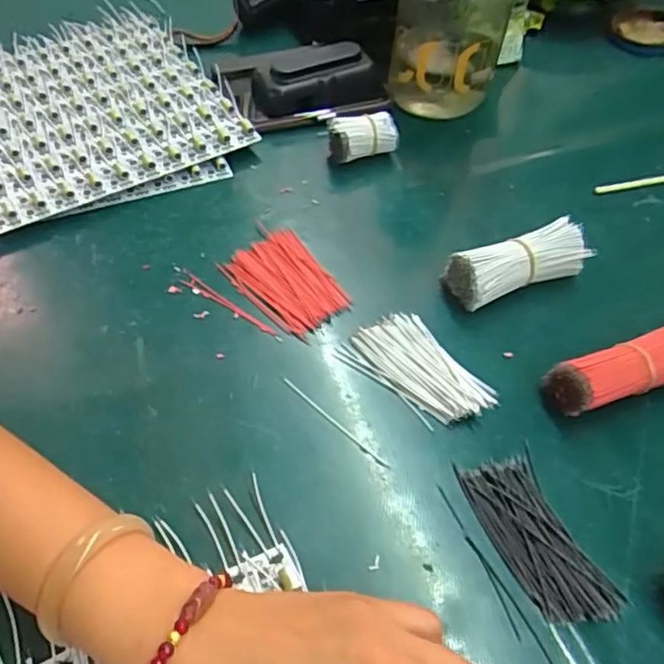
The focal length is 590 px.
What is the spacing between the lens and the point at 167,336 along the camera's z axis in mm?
386

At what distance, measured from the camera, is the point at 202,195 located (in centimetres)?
47.5

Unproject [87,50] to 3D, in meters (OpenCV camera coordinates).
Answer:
(-0.237, -0.272, 0.567)

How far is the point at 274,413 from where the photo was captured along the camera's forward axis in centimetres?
35.7

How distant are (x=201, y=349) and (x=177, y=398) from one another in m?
0.039

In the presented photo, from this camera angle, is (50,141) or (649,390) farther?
(50,141)

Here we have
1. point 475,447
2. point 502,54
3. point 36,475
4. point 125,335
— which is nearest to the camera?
point 36,475

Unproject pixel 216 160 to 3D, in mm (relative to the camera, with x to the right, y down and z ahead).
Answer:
(-95, -139, 484)

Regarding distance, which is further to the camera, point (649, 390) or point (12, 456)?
point (649, 390)

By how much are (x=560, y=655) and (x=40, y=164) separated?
0.478m

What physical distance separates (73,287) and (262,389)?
0.526 feet

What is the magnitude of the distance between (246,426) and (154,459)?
0.188 ft

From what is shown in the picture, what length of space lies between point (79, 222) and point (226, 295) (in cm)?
14.0

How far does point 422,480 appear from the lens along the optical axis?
0.337 metres

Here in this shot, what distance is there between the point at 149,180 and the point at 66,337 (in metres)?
0.153

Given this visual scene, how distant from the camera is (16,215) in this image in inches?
16.82

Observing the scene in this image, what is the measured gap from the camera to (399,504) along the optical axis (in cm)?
32.6

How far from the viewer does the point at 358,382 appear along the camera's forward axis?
372 millimetres

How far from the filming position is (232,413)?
1.166ft

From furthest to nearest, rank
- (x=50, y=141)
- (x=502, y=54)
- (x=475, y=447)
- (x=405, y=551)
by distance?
(x=502, y=54), (x=50, y=141), (x=475, y=447), (x=405, y=551)

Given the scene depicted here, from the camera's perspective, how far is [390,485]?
1.091ft

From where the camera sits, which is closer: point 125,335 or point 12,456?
point 12,456

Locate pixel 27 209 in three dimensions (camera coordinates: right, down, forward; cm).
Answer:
(-23.0, -9.2, 43.3)
